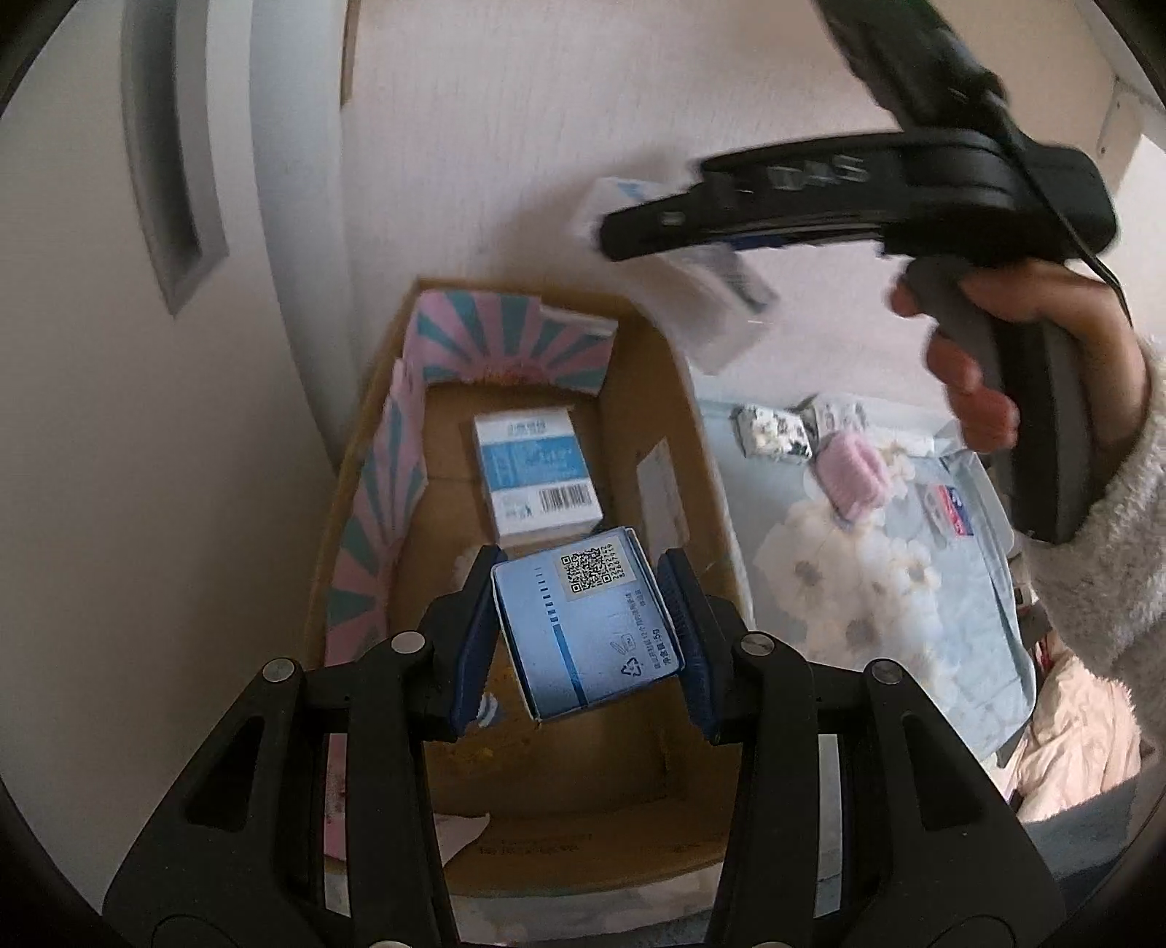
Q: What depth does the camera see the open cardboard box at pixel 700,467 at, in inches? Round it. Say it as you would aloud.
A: Nine inches
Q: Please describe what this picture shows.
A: A gripper holds a small blue and white carton above an open cardboard box containing another carton, while a person's hand at the right holds a second black gripping device.
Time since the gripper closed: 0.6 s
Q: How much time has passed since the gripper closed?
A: The gripper closed 0.6 seconds ago.
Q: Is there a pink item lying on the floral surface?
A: Yes, there is.
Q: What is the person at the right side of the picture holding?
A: A black hand-held gripper
